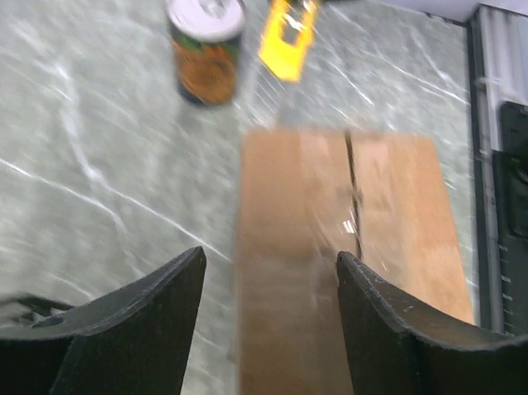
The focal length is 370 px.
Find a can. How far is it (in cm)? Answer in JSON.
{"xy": [206, 17], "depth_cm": 33.9}
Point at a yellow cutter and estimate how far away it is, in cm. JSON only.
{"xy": [283, 58], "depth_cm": 18.8}
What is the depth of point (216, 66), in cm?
36.2
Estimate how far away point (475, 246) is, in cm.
42.8
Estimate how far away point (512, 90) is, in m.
0.53
